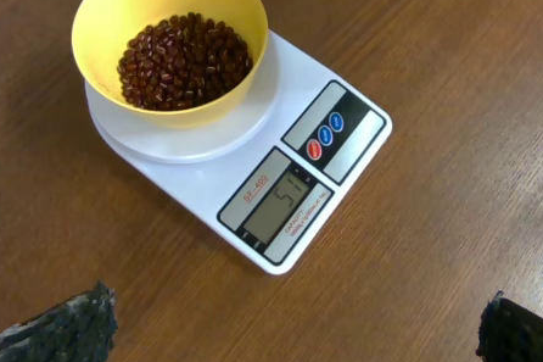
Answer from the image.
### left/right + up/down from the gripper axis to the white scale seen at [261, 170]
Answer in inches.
1.2 inches left; 1.9 inches down

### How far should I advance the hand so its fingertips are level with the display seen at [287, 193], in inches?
7.1 inches

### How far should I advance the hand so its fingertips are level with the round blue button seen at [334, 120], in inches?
8.7 inches

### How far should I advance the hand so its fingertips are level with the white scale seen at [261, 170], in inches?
7.4 inches

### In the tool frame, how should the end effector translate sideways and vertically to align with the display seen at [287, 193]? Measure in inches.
0.4 inches left; 2.5 inches down

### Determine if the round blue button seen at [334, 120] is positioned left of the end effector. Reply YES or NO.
NO

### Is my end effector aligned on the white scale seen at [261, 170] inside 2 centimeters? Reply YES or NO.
NO

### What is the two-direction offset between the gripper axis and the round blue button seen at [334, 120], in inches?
0.9 inches right; 0.9 inches down

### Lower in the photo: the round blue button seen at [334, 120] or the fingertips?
the fingertips

